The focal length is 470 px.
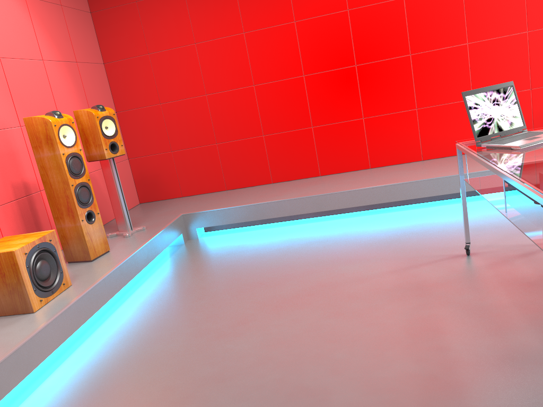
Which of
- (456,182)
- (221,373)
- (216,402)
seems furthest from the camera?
(456,182)

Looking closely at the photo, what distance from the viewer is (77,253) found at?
330 centimetres

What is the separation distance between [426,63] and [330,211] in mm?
1636

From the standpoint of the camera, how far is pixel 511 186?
2.35 metres

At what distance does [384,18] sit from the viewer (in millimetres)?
4290

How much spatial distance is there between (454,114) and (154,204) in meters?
3.13

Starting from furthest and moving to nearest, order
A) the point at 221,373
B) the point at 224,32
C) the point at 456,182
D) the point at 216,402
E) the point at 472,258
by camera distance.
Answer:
the point at 224,32 > the point at 456,182 > the point at 472,258 > the point at 221,373 > the point at 216,402

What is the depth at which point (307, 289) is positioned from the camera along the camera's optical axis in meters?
2.78

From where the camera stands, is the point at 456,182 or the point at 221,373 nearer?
the point at 221,373

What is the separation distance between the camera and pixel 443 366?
1839 mm

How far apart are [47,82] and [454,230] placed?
3.39m

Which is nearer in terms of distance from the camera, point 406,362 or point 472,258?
point 406,362

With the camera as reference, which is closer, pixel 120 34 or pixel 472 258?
pixel 472 258

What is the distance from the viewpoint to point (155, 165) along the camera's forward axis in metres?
5.01

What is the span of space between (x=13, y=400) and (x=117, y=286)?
96 centimetres

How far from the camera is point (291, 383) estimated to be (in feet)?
6.27

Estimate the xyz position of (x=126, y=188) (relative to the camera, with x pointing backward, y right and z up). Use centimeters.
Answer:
(-491, -152, 16)

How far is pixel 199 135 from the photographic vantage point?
4.85 metres

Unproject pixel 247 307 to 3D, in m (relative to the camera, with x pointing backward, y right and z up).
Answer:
(-2.68, -0.13, -0.59)

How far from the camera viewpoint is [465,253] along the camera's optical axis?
2.86 m

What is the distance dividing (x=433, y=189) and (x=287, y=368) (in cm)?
234

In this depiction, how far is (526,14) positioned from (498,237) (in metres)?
2.30

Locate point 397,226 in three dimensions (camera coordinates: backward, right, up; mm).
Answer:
(-3586, 964, -172)
